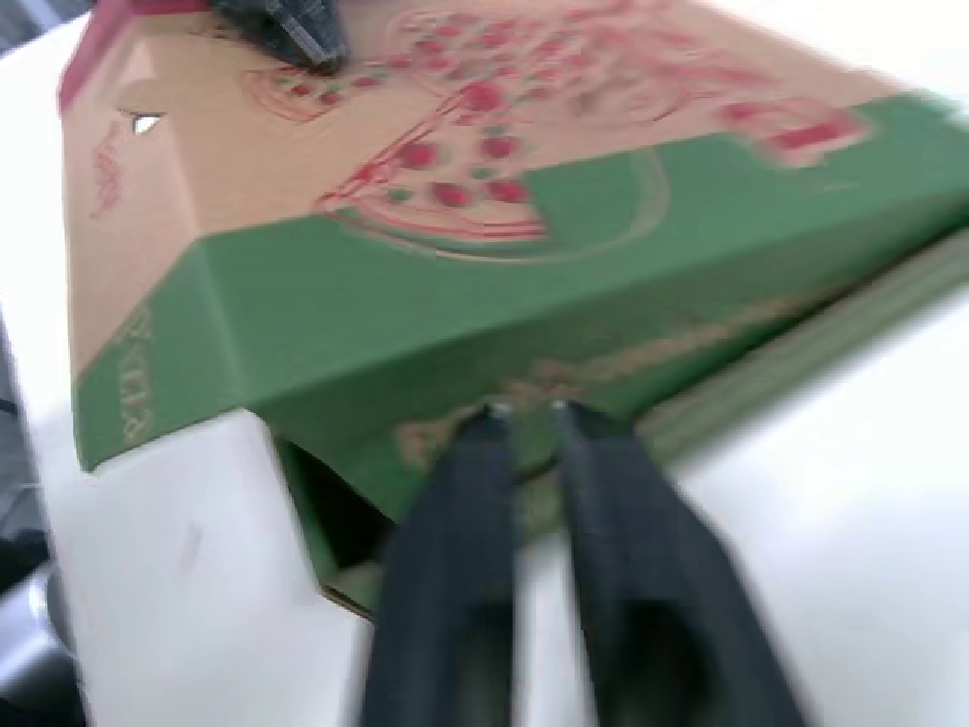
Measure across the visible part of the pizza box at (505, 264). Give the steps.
True size ≈ 20.7 cm
Endpoints: (70, 264), (895, 264)
Apparent size = 895 - 70 = 825 px
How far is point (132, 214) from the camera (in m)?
0.132
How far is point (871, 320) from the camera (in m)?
0.172
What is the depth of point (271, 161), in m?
0.134
